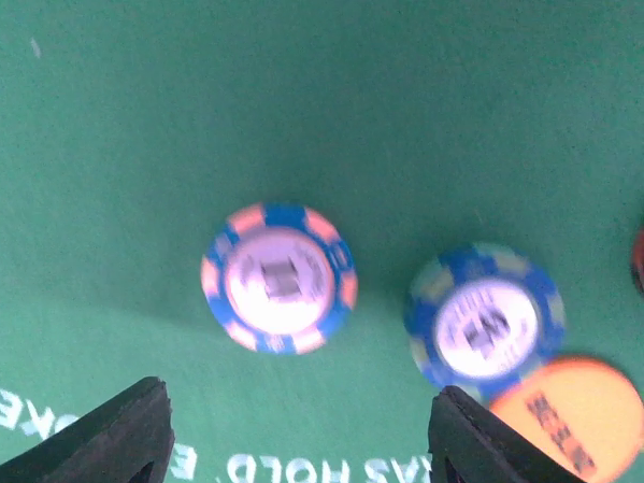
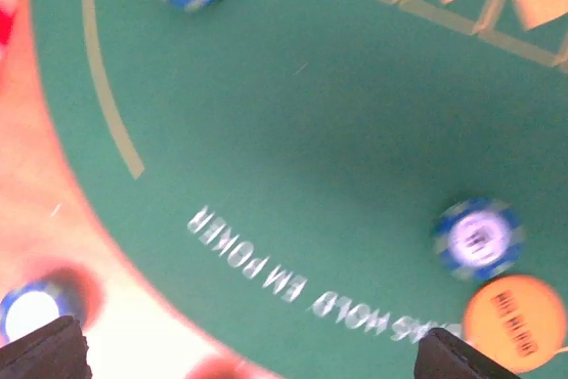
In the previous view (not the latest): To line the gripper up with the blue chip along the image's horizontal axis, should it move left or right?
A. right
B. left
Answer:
A.
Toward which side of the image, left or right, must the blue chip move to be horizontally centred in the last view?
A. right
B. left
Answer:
B.
